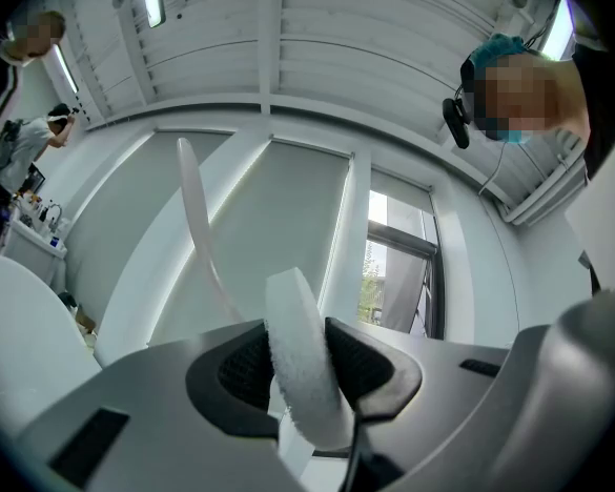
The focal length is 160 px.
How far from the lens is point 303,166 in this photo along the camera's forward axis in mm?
1236

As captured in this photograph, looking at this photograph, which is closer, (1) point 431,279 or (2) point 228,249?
(2) point 228,249

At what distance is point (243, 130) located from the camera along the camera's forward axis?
1.124 metres

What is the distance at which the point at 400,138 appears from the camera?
3.965ft

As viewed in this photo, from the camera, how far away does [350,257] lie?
0.730 metres

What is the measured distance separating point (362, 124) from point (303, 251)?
1345 millimetres

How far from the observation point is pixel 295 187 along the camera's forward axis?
1125mm

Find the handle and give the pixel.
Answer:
[195, 222]

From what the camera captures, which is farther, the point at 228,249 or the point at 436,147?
the point at 436,147

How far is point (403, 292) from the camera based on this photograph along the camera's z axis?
1297 millimetres

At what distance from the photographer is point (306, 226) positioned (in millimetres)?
995

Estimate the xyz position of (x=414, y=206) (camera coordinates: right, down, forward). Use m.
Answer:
(1.010, -0.366, 1.319)

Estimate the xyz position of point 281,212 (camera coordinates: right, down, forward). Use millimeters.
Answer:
(-171, -217, 1015)

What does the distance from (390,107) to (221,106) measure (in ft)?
5.989

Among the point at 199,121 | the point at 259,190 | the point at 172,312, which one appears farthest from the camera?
the point at 199,121

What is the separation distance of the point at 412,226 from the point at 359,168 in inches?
34.27

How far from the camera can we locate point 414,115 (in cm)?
109.2

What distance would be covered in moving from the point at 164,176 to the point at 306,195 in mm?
1291
